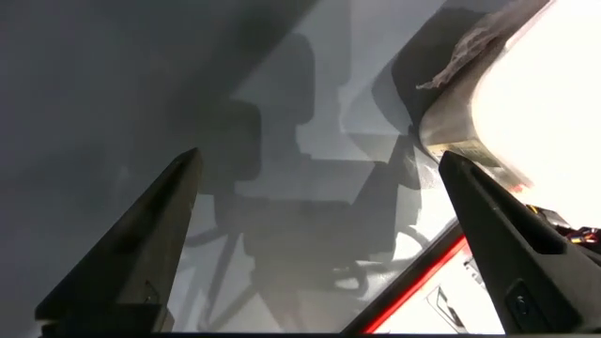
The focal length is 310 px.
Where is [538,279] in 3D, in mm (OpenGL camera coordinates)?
(58, -25, -74)

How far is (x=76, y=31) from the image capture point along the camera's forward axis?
0.636 feet

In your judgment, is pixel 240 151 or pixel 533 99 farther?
pixel 240 151

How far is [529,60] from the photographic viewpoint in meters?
0.083

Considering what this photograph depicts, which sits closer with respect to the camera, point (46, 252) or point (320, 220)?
point (320, 220)

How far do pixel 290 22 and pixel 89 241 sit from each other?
0.605 feet

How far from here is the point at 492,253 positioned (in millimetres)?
93

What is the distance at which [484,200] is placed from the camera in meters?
0.097

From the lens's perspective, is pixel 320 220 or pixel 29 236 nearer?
pixel 320 220

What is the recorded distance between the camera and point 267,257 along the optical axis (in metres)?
0.179

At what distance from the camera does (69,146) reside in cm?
19.8

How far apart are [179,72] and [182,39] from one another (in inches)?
0.77

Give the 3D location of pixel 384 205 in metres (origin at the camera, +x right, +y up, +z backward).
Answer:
(0.048, -0.015, -0.168)

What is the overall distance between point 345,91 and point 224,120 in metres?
0.071

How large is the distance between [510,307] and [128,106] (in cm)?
21.1

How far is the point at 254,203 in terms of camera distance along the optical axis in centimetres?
18.0

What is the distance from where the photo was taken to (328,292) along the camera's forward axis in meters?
0.174

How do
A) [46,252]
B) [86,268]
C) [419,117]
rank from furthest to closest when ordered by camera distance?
[46,252] > [419,117] > [86,268]

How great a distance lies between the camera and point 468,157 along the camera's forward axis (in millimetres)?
115

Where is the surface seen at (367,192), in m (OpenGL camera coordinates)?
(0.039, -0.008, -0.170)

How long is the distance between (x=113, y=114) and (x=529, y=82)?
8.26 inches

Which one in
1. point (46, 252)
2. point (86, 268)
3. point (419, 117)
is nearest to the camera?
point (86, 268)
